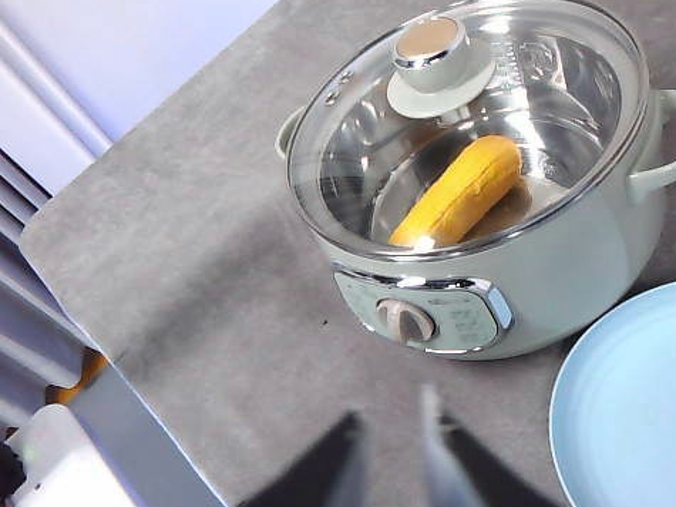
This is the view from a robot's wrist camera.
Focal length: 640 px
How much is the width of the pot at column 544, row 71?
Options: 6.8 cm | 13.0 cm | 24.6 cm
24.6 cm

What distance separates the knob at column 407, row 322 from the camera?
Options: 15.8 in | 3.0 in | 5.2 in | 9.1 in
15.8 in

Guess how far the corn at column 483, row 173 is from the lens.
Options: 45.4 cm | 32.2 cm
45.4 cm

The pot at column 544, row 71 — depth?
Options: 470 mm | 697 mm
470 mm

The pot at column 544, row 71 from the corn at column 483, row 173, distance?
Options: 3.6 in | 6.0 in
3.6 in

